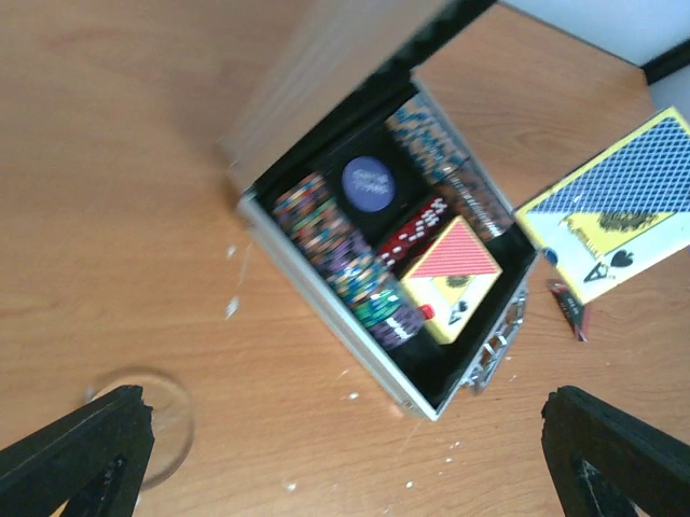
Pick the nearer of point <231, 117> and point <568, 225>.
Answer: point <568, 225>
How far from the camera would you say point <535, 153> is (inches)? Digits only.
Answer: 19.1
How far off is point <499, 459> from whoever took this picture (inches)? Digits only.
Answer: 14.0
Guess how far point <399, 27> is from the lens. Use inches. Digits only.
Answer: 4.6
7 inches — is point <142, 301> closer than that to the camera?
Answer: no
